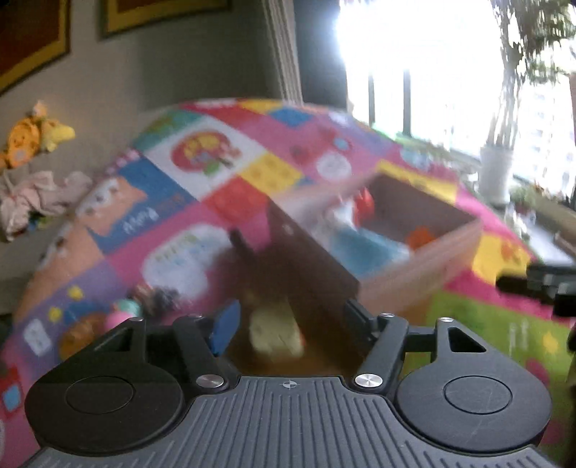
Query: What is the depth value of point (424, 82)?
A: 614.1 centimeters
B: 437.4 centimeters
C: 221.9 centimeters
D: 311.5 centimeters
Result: C
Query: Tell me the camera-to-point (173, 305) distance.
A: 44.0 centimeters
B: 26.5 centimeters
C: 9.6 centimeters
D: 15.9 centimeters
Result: B
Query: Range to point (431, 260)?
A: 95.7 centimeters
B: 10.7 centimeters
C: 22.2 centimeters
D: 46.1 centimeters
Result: C
